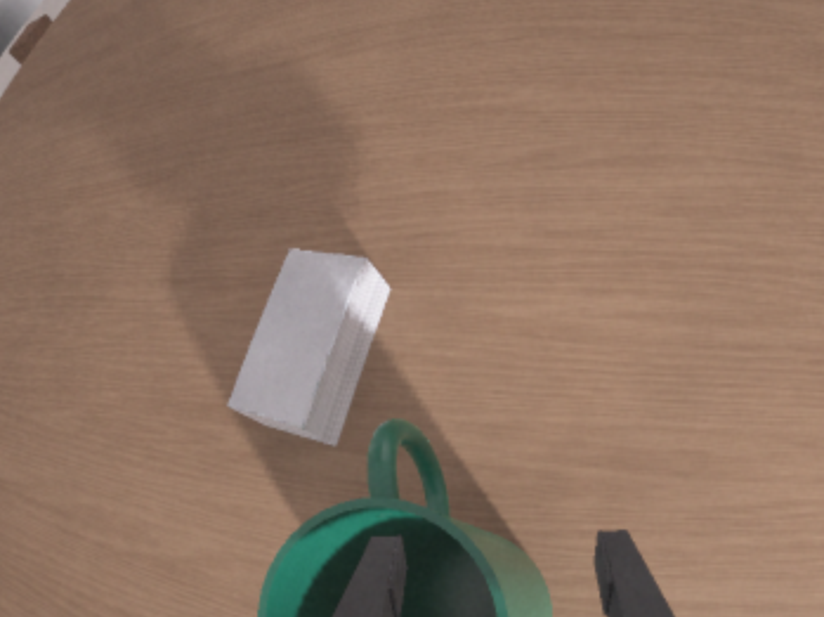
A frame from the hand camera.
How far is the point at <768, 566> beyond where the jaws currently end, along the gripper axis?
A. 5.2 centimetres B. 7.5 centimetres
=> A
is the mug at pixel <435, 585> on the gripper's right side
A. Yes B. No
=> B
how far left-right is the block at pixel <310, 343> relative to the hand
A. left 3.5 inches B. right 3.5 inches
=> A
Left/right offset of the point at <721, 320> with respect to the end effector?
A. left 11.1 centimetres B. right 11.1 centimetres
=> B
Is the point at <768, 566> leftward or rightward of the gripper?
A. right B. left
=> A
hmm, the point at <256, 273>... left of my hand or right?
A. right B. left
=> B
